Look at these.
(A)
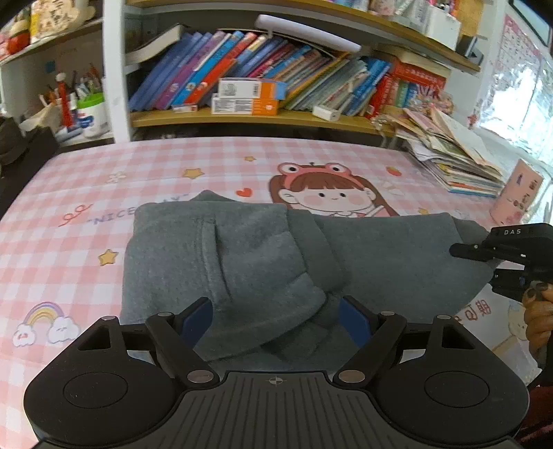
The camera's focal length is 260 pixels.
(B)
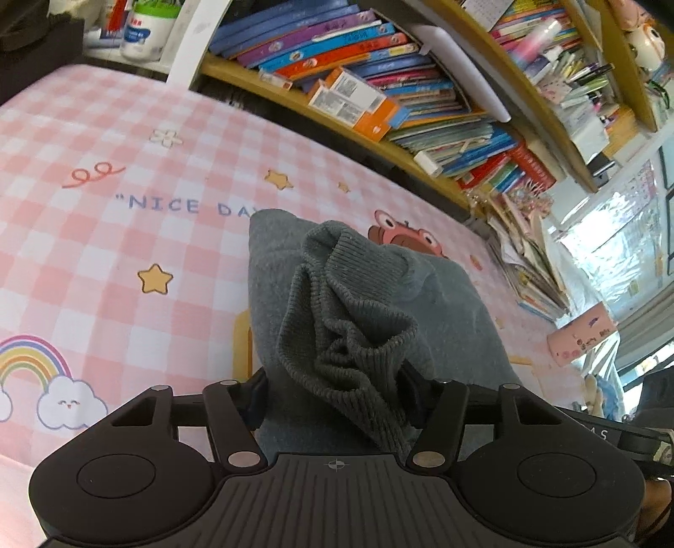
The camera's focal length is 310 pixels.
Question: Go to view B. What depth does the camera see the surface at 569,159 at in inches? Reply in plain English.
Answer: Around 22.8 inches.

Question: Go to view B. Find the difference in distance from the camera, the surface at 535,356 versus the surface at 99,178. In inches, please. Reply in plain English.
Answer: I'd say 11.8 inches.

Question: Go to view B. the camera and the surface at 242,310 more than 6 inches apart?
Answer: Yes

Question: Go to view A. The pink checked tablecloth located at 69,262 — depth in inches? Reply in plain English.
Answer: Roughly 9.4 inches.

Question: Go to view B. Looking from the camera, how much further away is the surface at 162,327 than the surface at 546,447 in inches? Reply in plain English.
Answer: My estimate is 4.8 inches.

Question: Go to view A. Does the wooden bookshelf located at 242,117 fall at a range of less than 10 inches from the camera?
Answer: No

